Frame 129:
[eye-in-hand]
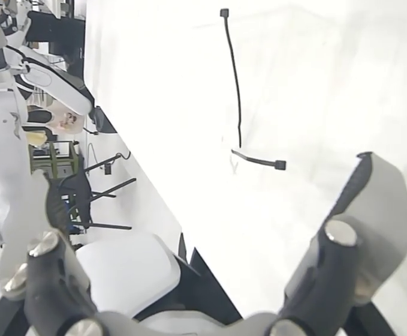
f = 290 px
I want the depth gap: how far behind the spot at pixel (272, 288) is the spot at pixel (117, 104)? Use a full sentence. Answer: The difference in camera distance, the spot at pixel (117, 104) minus the spot at pixel (272, 288), is 28.9 centimetres.
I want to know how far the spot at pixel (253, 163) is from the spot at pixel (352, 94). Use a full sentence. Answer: The real-world distance between the spot at pixel (253, 163) and the spot at pixel (352, 94) is approximately 8.4 centimetres.
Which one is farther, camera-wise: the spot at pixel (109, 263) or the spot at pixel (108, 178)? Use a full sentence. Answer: Between the spot at pixel (109, 263) and the spot at pixel (108, 178), the greater distance from the camera belongs to the spot at pixel (108, 178).
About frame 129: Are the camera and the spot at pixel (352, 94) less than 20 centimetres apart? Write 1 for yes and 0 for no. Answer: 1
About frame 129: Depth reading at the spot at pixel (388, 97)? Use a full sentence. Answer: Measured from the camera, the spot at pixel (388, 97) is 13.0 centimetres away.
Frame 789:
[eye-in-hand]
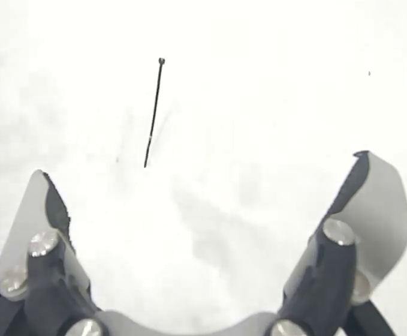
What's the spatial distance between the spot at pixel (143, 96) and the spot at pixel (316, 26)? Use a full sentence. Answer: The distance of the spot at pixel (143, 96) from the spot at pixel (316, 26) is about 18.1 centimetres.
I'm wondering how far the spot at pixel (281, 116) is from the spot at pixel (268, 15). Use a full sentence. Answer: The vector from the spot at pixel (268, 15) to the spot at pixel (281, 116) has a length of 10.8 centimetres.
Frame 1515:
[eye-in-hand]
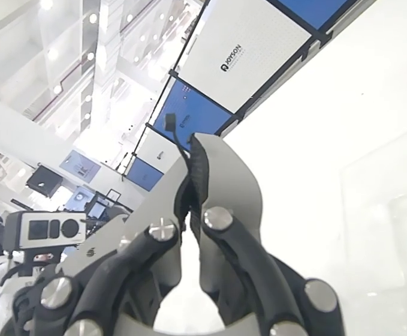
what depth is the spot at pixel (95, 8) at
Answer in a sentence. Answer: The camera's distance to the spot at pixel (95, 8) comes out to 653.5 centimetres.
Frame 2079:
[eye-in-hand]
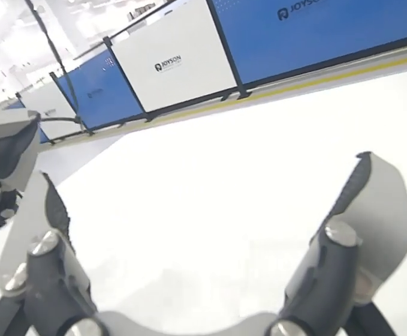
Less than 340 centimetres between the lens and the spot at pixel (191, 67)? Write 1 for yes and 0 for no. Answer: 1
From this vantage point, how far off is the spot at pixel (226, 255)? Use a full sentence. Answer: The camera sees the spot at pixel (226, 255) at a depth of 28.2 centimetres.
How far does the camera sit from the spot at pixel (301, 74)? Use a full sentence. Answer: Seen from the camera, the spot at pixel (301, 74) lies at a depth of 232.3 centimetres.
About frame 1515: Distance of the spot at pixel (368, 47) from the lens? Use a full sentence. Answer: The spot at pixel (368, 47) appears at a camera distance of 35.1 centimetres.
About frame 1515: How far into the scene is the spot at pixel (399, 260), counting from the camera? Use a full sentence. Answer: The range from the camera to the spot at pixel (399, 260) is 17.3 centimetres.
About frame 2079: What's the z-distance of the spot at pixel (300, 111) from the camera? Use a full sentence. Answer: Measured from the camera, the spot at pixel (300, 111) is 48.0 centimetres away.
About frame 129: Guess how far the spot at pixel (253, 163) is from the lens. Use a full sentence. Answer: From the lens, the spot at pixel (253, 163) is about 21.0 centimetres away.
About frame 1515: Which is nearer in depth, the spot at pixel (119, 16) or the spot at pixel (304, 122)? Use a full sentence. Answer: Between the spot at pixel (304, 122) and the spot at pixel (119, 16), the nearer to the camera turns out to be the spot at pixel (304, 122).
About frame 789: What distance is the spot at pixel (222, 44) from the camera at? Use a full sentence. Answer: The spot at pixel (222, 44) lies at roughly 27.1 centimetres from the camera.
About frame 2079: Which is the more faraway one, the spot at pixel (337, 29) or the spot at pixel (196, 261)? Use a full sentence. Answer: Comparing how far the spot at pixel (337, 29) and the spot at pixel (196, 261) are from the camera, the farther is the spot at pixel (337, 29).
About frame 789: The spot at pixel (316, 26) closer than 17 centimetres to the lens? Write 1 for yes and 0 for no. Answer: 0
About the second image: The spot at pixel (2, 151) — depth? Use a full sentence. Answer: Relative to the camera, the spot at pixel (2, 151) sits at a depth of 29.6 centimetres.
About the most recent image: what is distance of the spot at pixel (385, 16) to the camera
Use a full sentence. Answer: Along the camera's viewing axis, the spot at pixel (385, 16) is 186.5 centimetres out.
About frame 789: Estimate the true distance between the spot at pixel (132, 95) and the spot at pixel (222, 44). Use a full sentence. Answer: The vector from the spot at pixel (132, 95) to the spot at pixel (222, 44) has a length of 10.7 centimetres.
